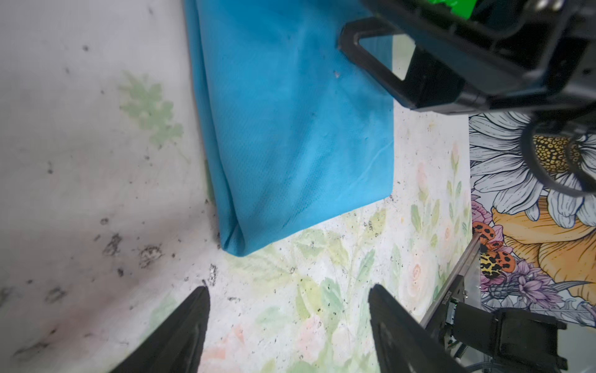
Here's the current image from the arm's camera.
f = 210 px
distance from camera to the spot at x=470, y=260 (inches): 21
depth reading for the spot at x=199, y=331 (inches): 3
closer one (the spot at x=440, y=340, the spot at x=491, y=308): spot at x=440, y=340
